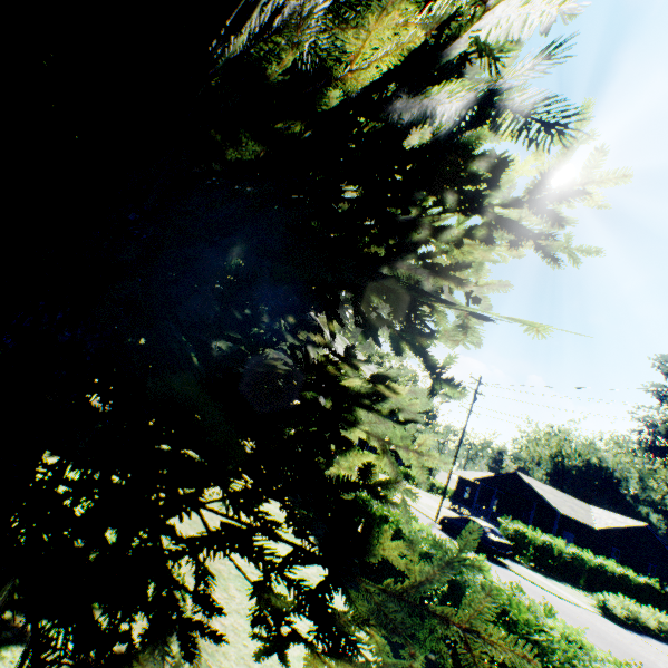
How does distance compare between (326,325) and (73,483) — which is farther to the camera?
(326,325)

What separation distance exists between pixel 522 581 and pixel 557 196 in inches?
830

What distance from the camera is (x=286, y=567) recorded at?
91.5 inches

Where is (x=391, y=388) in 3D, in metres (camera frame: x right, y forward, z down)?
(0.81, 4.99, 0.77)

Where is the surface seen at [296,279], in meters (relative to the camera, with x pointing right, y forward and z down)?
(-0.49, 4.56, -0.69)

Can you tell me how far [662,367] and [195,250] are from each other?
230ft

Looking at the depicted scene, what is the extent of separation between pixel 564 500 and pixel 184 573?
40680 millimetres

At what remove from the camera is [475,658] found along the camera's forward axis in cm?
213

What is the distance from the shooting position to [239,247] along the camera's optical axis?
2.01m

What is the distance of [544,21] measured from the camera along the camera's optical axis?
1295 millimetres

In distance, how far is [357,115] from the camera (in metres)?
1.90

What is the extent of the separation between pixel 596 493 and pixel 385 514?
220ft

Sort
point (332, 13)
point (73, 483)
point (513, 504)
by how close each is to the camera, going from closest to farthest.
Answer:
point (332, 13) → point (73, 483) → point (513, 504)

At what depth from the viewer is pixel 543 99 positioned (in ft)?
3.87

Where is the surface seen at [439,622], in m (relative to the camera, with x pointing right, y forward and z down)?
(0.68, 2.27, 1.85)

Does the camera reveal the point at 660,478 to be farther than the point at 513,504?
Yes

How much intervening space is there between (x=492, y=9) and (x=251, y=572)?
8.50 meters

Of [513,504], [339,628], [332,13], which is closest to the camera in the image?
[332,13]

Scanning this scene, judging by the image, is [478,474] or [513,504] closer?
[513,504]

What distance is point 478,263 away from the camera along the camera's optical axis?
14.4 ft

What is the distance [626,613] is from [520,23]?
26.9 metres

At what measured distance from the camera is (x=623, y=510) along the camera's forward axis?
191ft

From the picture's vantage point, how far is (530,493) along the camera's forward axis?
34340 millimetres
